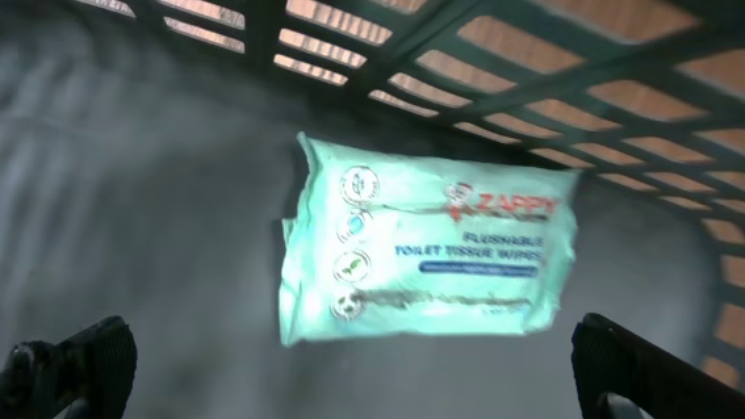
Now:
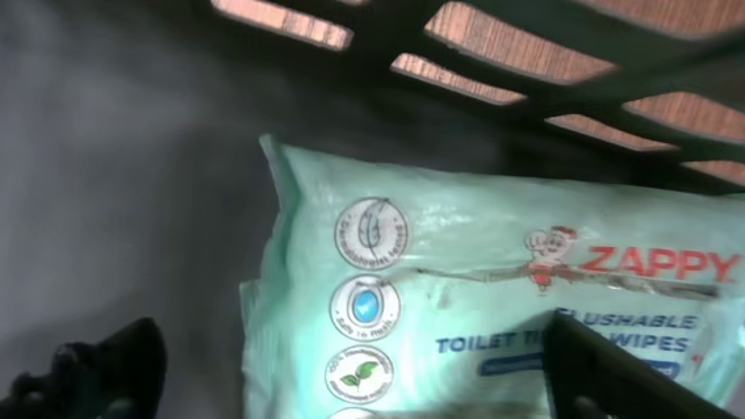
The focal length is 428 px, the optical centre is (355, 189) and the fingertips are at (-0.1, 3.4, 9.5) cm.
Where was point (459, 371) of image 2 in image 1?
[407, 266]
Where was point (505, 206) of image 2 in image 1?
[432, 172]
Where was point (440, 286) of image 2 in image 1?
[397, 216]
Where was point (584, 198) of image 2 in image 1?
[476, 168]
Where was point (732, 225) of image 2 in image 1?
[554, 183]
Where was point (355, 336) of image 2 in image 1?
[350, 243]
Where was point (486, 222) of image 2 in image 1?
[422, 180]
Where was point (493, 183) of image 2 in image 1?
[426, 159]
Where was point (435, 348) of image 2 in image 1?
[394, 252]
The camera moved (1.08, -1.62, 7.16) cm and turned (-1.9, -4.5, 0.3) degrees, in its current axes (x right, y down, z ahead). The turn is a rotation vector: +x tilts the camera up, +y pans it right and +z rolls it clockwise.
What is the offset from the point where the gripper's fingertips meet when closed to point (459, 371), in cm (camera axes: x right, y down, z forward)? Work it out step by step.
In image 1: (407, 266)
Lens distortion: small
With the camera's turn undone = (407, 266) rotated by (1.9, 4.5, -0.3) degrees = (442, 252)
Shift in y = 252 - 371 = -119 px
Pixels from centre = 252 - 189 = 63 px
Depth = (focal length * move down - pixels from centre * move ahead) / shift = (428 * (-1.62) - 63 * 7.16) / (-119) = (-693.36 - 451.08) / (-119) = -1144.44 / (-119) = 9.6 cm
Right of the camera = (x - centre x) * depth / focal length = (459 - 355) * 9.6 / 428 = 2.3 cm
Down from the camera = (y - centre y) * depth / focal length = (371 - 189) * 9.6 / 428 = 4.1 cm
Offset = (right, down, depth) - fingertips = (2.3, 4.1, 9.6) - (-0.1, 3.4, 9.5) = (2.4, 0.7, 0.1) cm
Between the fingers? maybe
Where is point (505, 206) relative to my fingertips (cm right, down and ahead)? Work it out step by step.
In image 1: (432, 172)
Lens distortion: small
With the camera's turn undone = (432, 172) rotated by (1.9, 4.5, -0.3) degrees = (467, 157)
Shift in y = 157 - 206 = -49 px
Pixels from centre = 157 - 189 = -32 px
Depth = (focal length * move down - pixels from centre * move ahead) / shift = (428 * (-1.62) - (-32) * 7.16) / (-49) = (-693.36 - (-229.12)) / (-49) = -464.24 / (-49) = 9.5 cm
Right of the camera = (x - centre x) * depth / focal length = (505 - 355) * 9.5 / 428 = 3.3 cm
Down from the camera = (y - centre y) * depth / focal length = (206 - 189) * 9.5 / 428 = 0.4 cm
Offset = (right, down, depth) - fingertips = (3.3, 0.4, 9.5) - (-0.1, 3.4, 9.5) = (3.4, -3.0, 0.0) cm
Between the fingers? no
